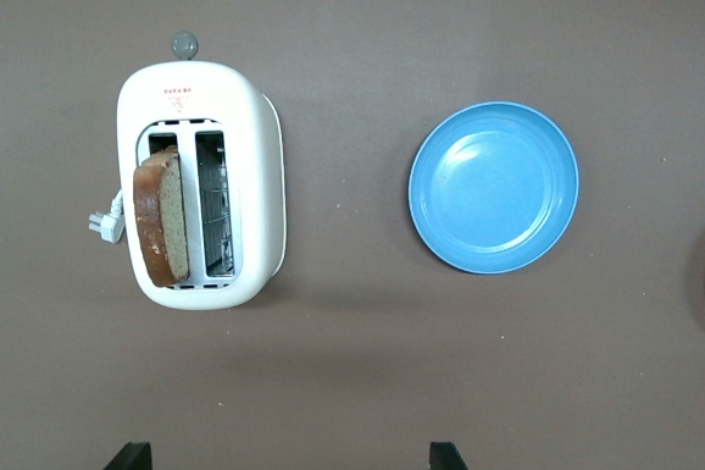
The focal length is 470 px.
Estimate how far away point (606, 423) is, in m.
0.63
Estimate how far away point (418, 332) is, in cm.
60.7
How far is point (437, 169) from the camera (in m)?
0.56
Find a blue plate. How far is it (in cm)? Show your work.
Location: (493, 189)
Edge pixels: (493, 103), (493, 272)
Apparent span = 272 - 103 = 169 px
Physical span ~ 19.7 cm
Distance from the camera = focal length * physical span / apparent span = 470 * 19.7 / 169 = 54.8 cm
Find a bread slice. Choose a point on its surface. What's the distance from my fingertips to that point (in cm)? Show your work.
Where the fingertips would meet: at (292, 452), depth ~ 16.4 cm
Bread slice: at (156, 177), depth ~ 35.7 cm
Ahead = object depth - fingertip depth = 35.7 - 16.4 = 19.3 cm
Right of the fingertips ~ -11.5 cm
Down from the fingertips ~ -13.5 cm
Total distance = sqrt(ahead**2 + right**2 + down**2) = sqrt(19.3**2 + (-11.5)**2 + (-13.5)**2) = 26.2 cm
